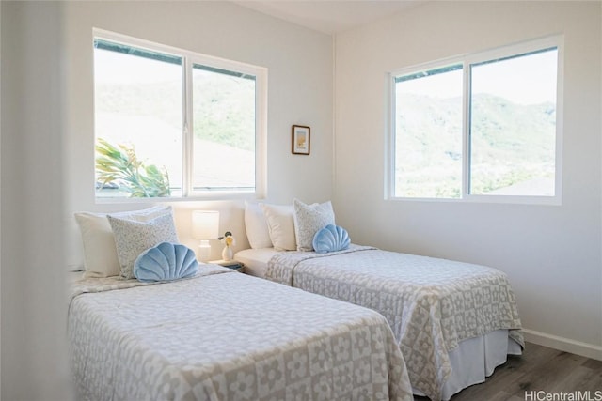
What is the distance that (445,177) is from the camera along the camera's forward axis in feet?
12.4

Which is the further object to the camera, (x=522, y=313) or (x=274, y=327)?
(x=522, y=313)

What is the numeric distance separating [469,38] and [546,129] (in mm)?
980

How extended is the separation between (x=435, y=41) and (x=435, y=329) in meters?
2.59

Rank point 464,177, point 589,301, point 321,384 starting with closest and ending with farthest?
point 321,384 < point 589,301 < point 464,177

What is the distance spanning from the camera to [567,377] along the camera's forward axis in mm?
2562

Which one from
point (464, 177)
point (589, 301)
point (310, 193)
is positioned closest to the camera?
point (589, 301)

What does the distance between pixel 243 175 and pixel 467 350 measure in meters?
2.43

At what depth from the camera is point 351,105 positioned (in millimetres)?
4449

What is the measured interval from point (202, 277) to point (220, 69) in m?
2.04

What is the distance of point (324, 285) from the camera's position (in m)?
2.85

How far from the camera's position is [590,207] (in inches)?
112

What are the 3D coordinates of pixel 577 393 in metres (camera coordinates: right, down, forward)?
(1.56, 1.09, 2.37)

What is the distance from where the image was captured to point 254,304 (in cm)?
205

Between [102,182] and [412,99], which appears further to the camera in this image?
[412,99]

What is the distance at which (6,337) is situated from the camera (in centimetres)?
37

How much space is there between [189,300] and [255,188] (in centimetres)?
205

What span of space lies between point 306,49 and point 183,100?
4.86 ft

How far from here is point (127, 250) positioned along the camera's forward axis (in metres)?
2.50

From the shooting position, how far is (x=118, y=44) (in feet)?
10.5

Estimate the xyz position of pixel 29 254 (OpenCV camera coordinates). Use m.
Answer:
(-0.24, 0.05, 0.38)

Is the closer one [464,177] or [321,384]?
[321,384]

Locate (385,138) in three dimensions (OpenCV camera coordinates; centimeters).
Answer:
(83, -61, 414)
